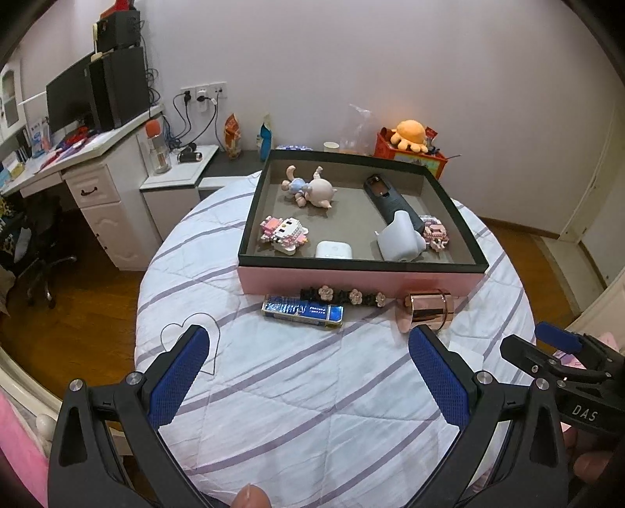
does the pink box @ <352, 279> exceed 40 centimetres in distance from the camera
(Y/N)
Answer:
N
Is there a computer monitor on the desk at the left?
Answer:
Yes, there is.
Is the white earbud case @ <333, 250> farther from the camera than the rose-gold cylinder @ <428, 311>, or is it the other way around?
Answer:
the white earbud case
the depth at point <454, 322>, in cm?
Answer:
24 centimetres
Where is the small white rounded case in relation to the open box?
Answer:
The small white rounded case is in the open box.
Tell me the depth offset from the spot @ <342, 296> to the black remote @ <387, 197>. (in cm)
Answer:
11 centimetres
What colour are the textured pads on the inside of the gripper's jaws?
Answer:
Blue
